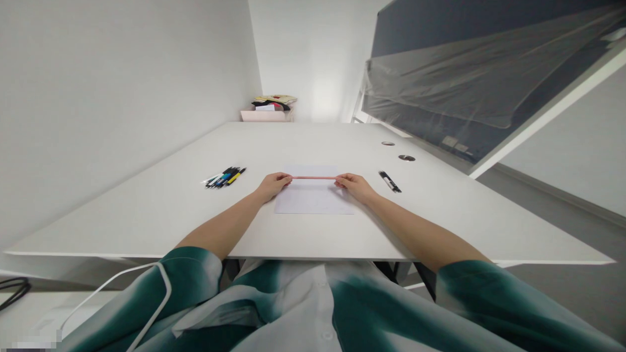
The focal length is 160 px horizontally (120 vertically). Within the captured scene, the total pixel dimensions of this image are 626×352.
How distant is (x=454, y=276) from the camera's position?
10.22 inches

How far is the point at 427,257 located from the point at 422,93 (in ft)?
3.483

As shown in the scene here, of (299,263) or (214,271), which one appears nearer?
(214,271)

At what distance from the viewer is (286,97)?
1964 mm

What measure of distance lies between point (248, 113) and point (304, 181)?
1.328 meters

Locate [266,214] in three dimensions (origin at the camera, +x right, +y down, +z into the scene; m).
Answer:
(-0.119, 0.129, 0.382)

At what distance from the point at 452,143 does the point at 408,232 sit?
0.805 m

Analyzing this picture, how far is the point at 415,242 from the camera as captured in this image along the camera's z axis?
12.47 inches

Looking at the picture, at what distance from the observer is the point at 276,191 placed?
430 mm

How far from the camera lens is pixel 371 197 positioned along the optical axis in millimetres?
404

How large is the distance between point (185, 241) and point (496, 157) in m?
0.982

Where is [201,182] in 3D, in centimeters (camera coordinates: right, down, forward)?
(-38.2, 2.8, 49.7)

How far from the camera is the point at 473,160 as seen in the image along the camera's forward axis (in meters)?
0.731

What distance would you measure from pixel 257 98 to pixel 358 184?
2017 millimetres

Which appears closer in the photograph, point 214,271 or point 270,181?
point 214,271

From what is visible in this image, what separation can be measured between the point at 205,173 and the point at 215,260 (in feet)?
1.382

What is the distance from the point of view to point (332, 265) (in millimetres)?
357

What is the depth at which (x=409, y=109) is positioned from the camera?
1.066 m

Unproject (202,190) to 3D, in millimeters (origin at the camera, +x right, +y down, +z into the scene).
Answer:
(-350, 60, 463)

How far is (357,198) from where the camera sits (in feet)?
1.425
